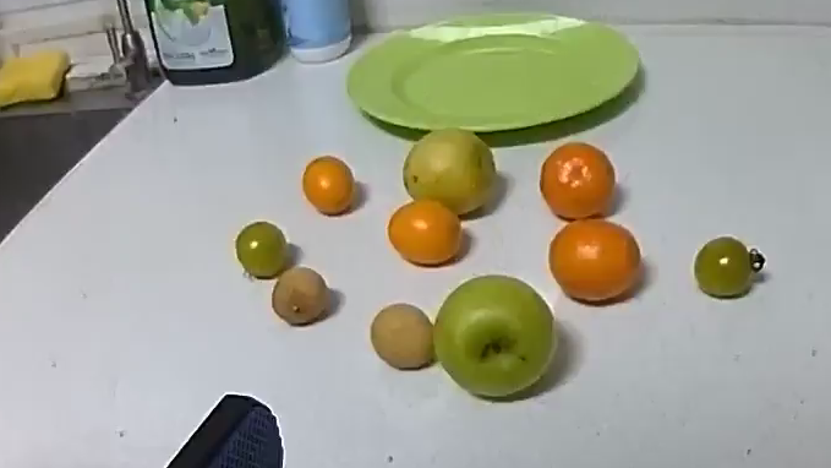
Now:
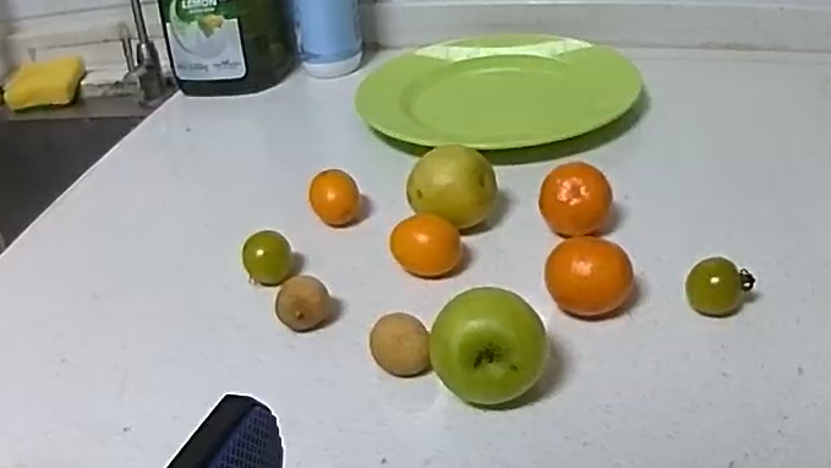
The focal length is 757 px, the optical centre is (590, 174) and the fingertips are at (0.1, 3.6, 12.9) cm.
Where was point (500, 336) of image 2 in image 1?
[507, 326]
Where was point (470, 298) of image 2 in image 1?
[474, 287]
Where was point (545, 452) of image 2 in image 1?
[556, 444]
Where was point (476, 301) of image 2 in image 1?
[481, 291]
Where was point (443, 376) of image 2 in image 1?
[448, 368]
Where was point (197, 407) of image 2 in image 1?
[195, 407]
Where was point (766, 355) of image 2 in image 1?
[779, 337]
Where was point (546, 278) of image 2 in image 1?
[550, 263]
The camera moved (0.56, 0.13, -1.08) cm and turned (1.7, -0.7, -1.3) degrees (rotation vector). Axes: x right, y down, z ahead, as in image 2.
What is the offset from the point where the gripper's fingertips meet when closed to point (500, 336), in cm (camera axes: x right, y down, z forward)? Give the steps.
Match in image 1: (507, 326)
Lens distortion: too large to triangulate
Depth ≈ 29.9 cm
Right of the camera ≈ -3.7 cm
Down from the camera ≈ 6.5 cm
Offset = (right, down, depth) - fingertips = (-3.7, 6.5, 29.9) - (0.1, 3.6, 12.9) = (-3.8, 2.9, 17.0) cm
Between the fingers? no
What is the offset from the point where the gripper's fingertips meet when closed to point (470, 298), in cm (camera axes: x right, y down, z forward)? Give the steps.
Match in image 1: (474, 287)
Lens distortion: small
With the camera's turn undone = (474, 287) rotated by (-1.7, 0.7, 1.3) degrees = (480, 307)
Disparity in x = 480 - 470 = 10 px
Pixels from centre = 480 - 590 = -110 px
Depth = (focal length × move right - pixels from centre × move ahead) / disparity = (757 × 0.56 - (-110) × (-1.08)) / 10 = (423.92 - 118.8) / 10 = 305.12 / 10 = 30.5 cm
Right of the camera = (x - centre x) × depth / focal length = (470 - 590) × 30.5 / 757 = -4.8 cm
Down from the camera = (y - centre y) × depth / focal length = (298 - 174) × 30.5 / 757 = 5.0 cm
Offset = (right, down, depth) - fingertips = (-4.8, 5.0, 30.5) - (0.1, 3.6, 12.9) = (-4.9, 1.4, 17.6) cm
Between the fingers? no
